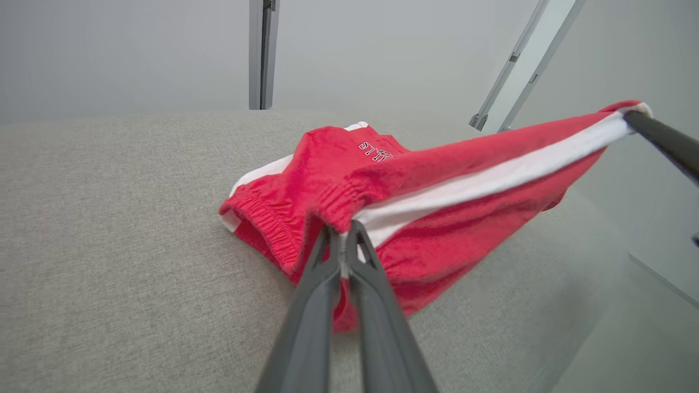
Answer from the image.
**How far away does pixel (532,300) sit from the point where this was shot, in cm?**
Depth: 25.7 centimeters.

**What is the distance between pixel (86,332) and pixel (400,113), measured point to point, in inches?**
Roughly 23.3 inches.

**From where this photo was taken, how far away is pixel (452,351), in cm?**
Roughly 19.9 centimeters from the viewpoint.

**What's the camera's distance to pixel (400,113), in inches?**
Pixel (400,113) sits about 23.3 inches away.

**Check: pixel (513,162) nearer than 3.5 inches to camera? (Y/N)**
N

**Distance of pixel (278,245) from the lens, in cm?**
18.8 centimeters, roughly.

